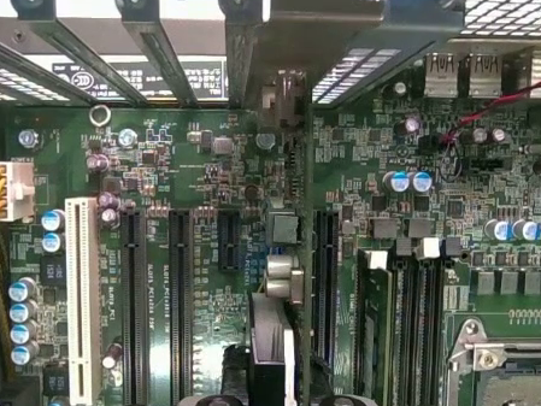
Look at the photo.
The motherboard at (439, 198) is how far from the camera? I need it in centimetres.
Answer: 21.0 centimeters.
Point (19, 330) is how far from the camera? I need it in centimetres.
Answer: 19.0 centimeters.
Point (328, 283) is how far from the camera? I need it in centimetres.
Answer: 20.3 centimeters.
